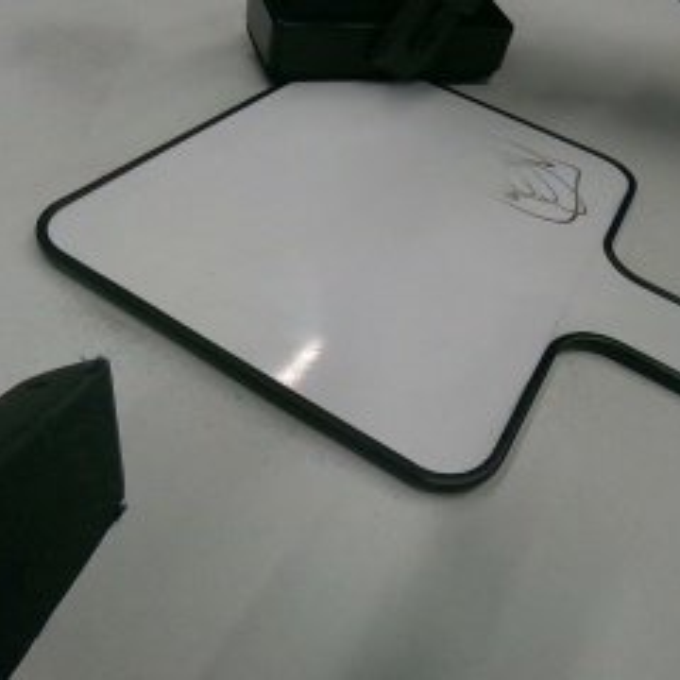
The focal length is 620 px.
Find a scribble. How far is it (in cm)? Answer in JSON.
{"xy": [545, 177], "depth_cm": 26.6}
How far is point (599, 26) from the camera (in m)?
0.413
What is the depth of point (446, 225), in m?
0.231
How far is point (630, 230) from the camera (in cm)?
25.5
